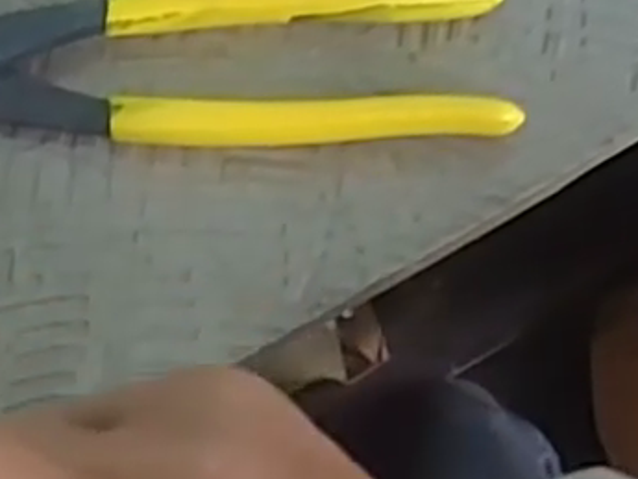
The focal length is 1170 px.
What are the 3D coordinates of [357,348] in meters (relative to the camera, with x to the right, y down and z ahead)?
(0.034, 0.101, 1.121)

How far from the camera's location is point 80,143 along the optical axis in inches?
11.93

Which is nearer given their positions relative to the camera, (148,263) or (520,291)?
(148,263)

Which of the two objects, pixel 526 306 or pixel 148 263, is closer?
pixel 148 263

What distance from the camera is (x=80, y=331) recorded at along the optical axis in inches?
11.21

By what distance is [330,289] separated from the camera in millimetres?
299

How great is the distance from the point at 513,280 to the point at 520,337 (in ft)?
0.172

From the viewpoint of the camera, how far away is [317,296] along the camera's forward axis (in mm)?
297

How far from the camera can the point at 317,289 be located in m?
0.297

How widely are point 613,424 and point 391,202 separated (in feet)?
2.704

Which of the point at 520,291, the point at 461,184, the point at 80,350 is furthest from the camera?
the point at 520,291

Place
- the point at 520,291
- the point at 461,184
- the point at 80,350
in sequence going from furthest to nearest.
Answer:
1. the point at 520,291
2. the point at 461,184
3. the point at 80,350

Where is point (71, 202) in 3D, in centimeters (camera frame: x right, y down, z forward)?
(-6.4, -0.9, 29.7)

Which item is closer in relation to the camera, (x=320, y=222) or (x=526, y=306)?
(x=320, y=222)

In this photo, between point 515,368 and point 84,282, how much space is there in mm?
810

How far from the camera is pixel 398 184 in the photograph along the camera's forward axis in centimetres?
31.1

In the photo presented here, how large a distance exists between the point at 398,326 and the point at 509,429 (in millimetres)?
668

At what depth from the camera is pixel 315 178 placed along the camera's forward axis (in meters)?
0.309

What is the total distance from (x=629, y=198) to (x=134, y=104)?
2.742ft

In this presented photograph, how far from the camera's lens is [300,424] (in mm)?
163

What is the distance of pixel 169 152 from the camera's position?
305 mm

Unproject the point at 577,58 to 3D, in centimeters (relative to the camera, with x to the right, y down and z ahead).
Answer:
(6.9, -5.0, 33.1)

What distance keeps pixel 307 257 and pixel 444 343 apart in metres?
0.779
